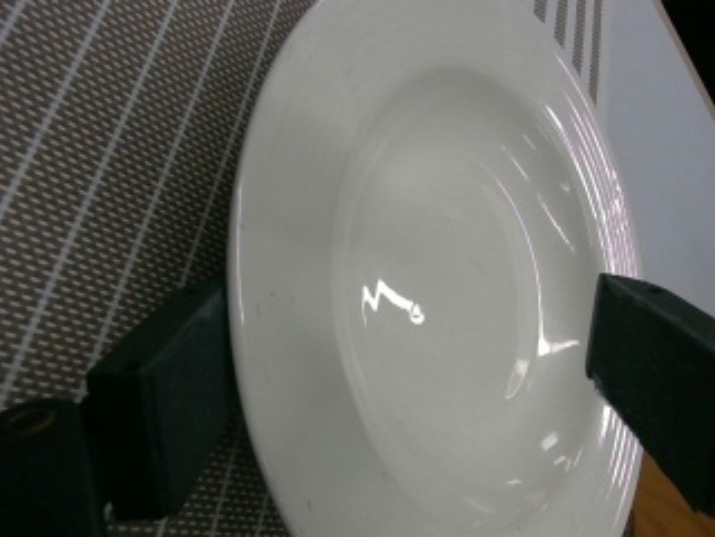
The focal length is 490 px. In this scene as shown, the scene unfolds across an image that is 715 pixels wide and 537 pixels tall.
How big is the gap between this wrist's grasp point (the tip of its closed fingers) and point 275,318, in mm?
34

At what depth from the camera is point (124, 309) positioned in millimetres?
110

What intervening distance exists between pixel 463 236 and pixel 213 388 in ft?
0.412

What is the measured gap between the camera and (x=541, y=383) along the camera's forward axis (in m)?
0.204

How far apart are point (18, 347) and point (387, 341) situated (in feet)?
0.315

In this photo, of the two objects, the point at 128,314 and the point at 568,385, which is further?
the point at 568,385

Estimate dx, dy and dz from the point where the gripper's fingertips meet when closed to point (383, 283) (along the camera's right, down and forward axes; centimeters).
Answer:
(-0.6, -0.3, 4.3)

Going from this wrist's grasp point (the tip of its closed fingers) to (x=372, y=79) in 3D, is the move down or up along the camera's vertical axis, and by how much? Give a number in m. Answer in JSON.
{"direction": "up", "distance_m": 0.059}

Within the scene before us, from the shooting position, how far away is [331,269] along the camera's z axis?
4.57 inches

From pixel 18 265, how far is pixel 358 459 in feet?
0.270

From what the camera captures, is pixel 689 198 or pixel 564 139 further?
pixel 689 198

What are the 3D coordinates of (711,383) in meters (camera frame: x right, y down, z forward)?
(0.048, 0.016, 0.064)

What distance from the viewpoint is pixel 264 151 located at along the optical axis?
10.0 centimetres

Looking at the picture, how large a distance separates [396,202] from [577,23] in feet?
0.776

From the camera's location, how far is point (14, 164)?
0.100 metres

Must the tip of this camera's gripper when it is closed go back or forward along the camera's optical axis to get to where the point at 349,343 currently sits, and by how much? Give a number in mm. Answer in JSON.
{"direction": "forward", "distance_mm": 26}

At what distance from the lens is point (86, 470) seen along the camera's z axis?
0.052 metres

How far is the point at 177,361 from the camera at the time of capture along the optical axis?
69 mm

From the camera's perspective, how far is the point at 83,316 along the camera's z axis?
10.4cm

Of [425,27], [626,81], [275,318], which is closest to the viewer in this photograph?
[275,318]

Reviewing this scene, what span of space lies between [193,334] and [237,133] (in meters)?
0.077

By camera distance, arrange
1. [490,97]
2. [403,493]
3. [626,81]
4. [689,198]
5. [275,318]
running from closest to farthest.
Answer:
[275,318] < [403,493] < [490,97] < [626,81] < [689,198]

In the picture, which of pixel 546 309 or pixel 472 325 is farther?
pixel 546 309

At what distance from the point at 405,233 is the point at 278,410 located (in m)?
0.087

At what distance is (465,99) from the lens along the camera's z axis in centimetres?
17.4

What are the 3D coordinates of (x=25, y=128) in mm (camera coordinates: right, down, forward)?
(-69, -29, 102)

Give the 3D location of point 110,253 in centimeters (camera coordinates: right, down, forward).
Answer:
(-5.5, -0.3, 11.0)
